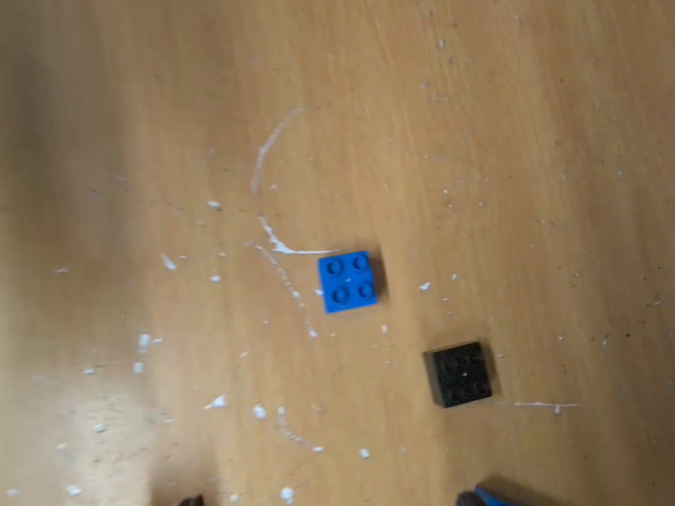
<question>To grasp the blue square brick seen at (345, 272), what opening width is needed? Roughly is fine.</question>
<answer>3 cm</answer>
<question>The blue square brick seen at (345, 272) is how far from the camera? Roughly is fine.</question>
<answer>24 cm</answer>
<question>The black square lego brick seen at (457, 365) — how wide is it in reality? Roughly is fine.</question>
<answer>3 cm</answer>
